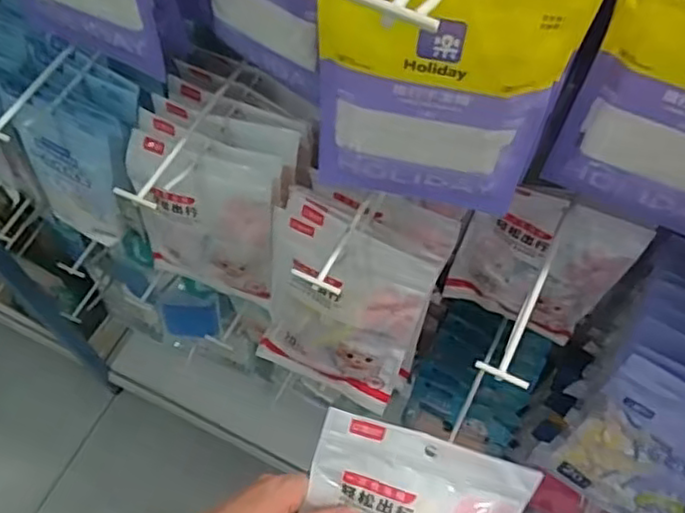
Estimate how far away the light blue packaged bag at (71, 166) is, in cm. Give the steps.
Edges: (46, 106), (108, 246)
True size: about 17.1 cm
Size in the image = sqrt((108 - 46)^2 + (246 - 106)^2) = 153 px
Focal length: about 670 px
Depth = focal length * true size / size in the image = 670 * 17.1 / 153 = 74.9 cm
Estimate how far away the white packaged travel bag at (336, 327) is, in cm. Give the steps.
Edges: (272, 280), (415, 340)
True size: about 15.5 cm
Size in the image = sqrt((415 - 272)^2 + (340 - 280)^2) = 155 px
Depth = focal length * true size / size in the image = 670 * 15.5 / 155 = 67.0 cm
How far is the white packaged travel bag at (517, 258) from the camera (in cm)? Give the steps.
Edges: (469, 222), (615, 284)
True size: about 17.0 cm
Size in the image = sqrt((615 - 469)^2 + (284 - 222)^2) = 159 px
Depth = focal length * true size / size in the image = 670 * 17.0 / 159 = 71.6 cm
